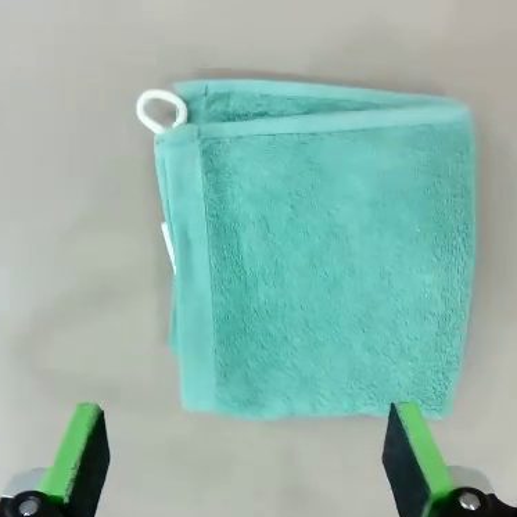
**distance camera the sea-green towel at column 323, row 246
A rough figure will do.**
28 centimetres

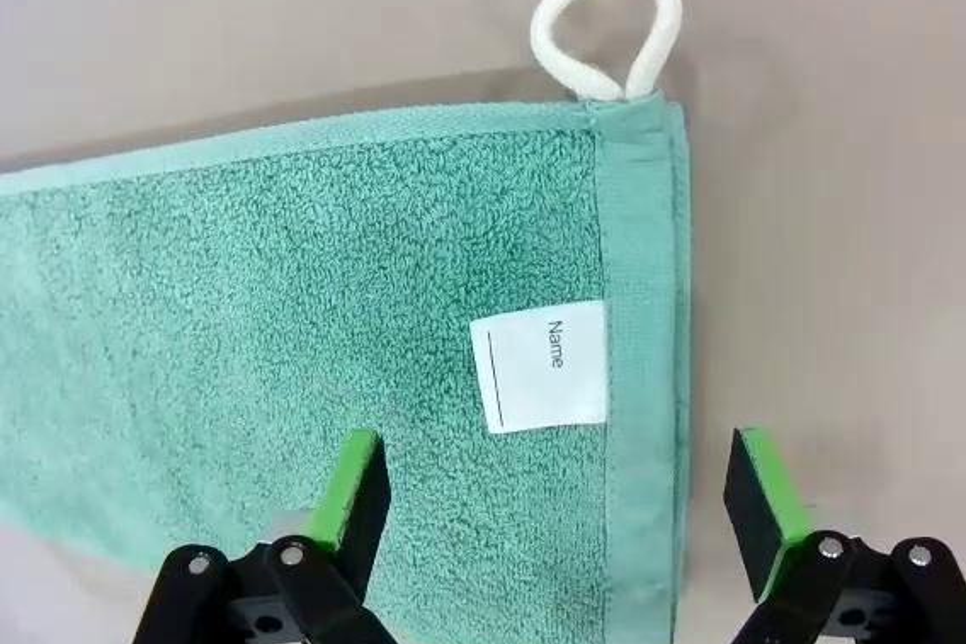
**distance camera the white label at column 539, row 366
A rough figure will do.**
15 centimetres

